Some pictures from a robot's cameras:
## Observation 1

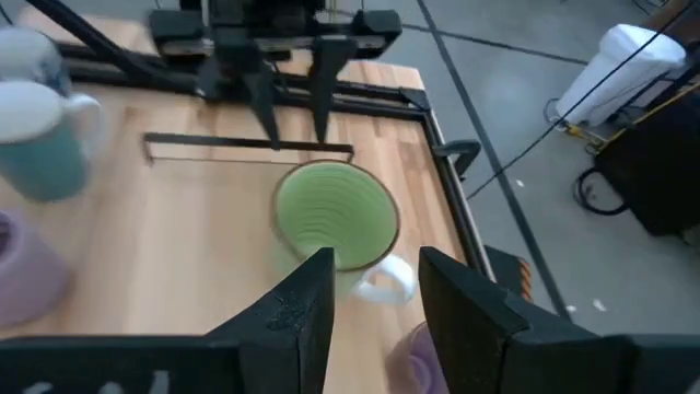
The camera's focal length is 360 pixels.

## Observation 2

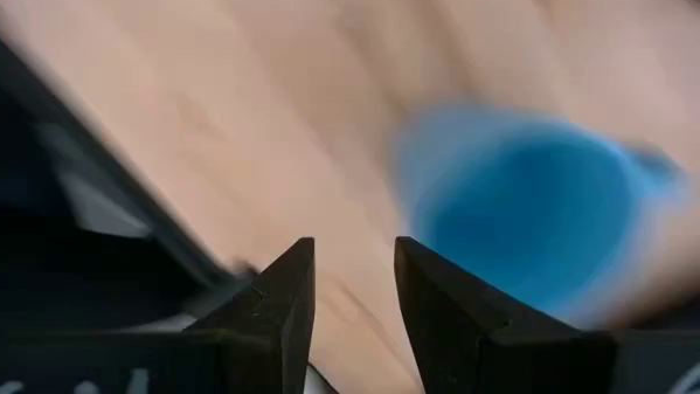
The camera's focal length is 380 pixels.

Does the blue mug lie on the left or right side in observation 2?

Right.

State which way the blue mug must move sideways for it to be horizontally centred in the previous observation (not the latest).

Right.

